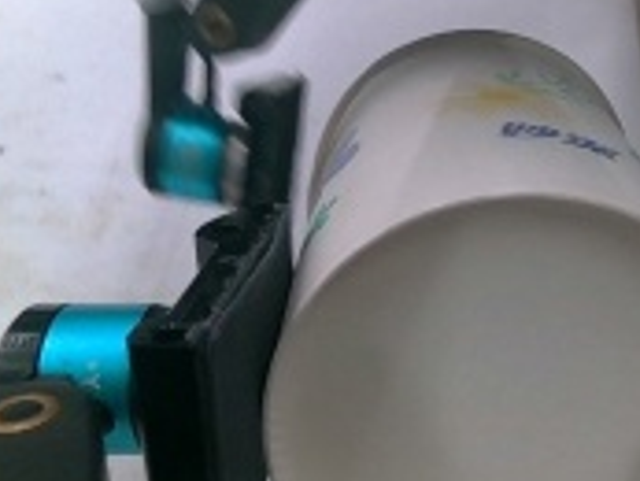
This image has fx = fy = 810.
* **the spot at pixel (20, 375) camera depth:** 8.2 cm.
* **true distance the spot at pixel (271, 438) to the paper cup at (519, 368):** 2.6 cm.
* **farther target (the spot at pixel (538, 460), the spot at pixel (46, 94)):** The spot at pixel (46, 94).
